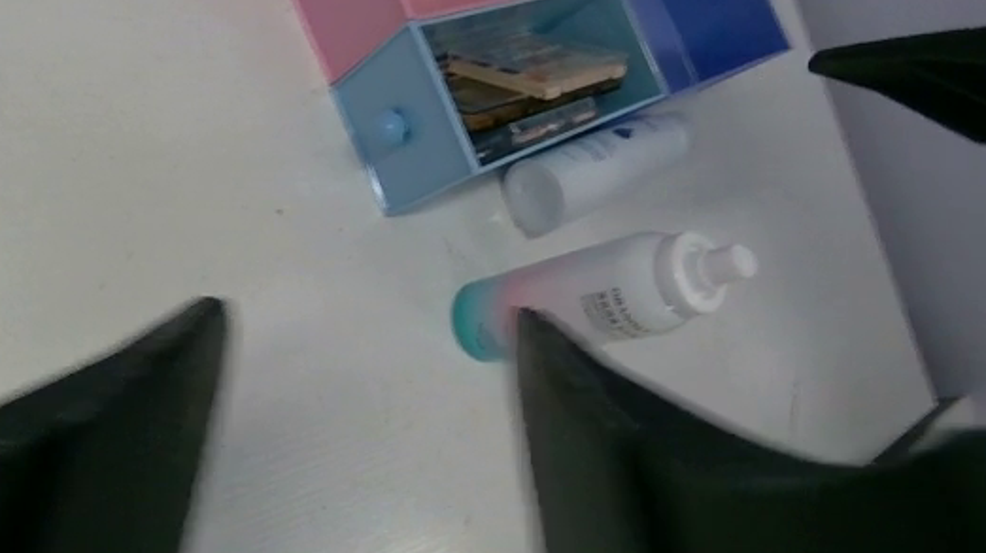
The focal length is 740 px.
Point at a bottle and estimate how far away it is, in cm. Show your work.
Position in the image: (641, 285)
Edge pixels: (592, 248), (617, 341)
Size in the image = √((617 - 592)² + (341 - 248)²) = 96 px
True size ≈ 4.1 cm
Depth = focal length × true size / size in the image = 740 × 4.1 / 96 = 31.6 cm
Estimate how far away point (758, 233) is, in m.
0.58
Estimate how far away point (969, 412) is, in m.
0.69
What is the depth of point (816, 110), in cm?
68.5
